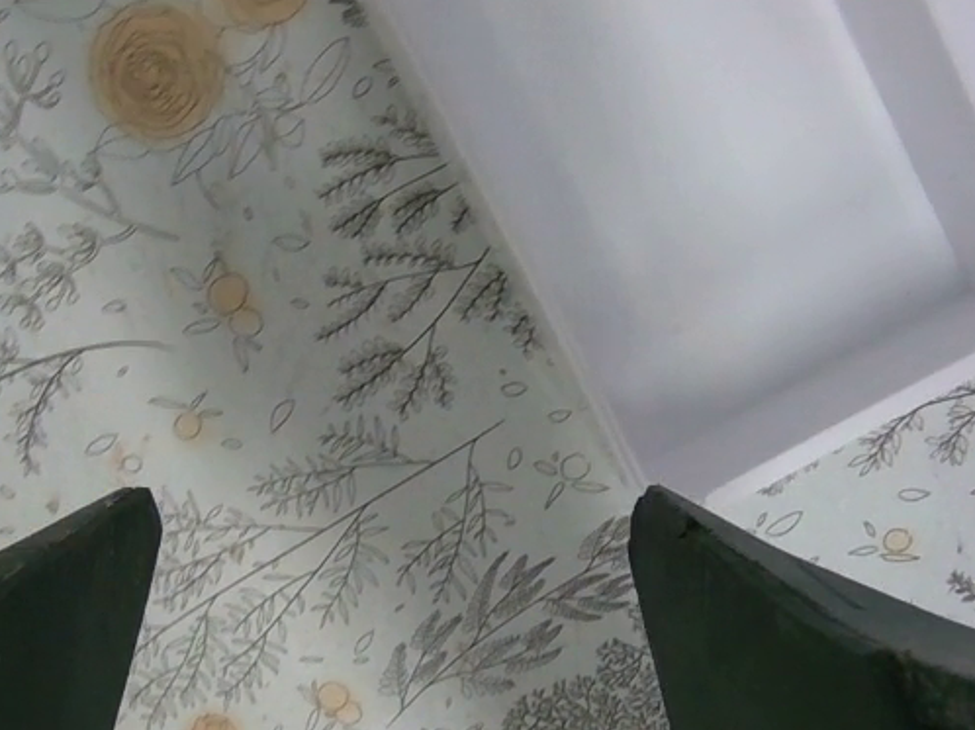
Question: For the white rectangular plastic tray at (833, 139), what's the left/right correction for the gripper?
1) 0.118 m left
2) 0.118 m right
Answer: 2

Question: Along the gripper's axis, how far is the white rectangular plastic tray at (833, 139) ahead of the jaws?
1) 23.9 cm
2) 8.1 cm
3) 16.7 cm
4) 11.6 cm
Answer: 4

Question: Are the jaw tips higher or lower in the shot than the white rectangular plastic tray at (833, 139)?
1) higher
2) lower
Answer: 2

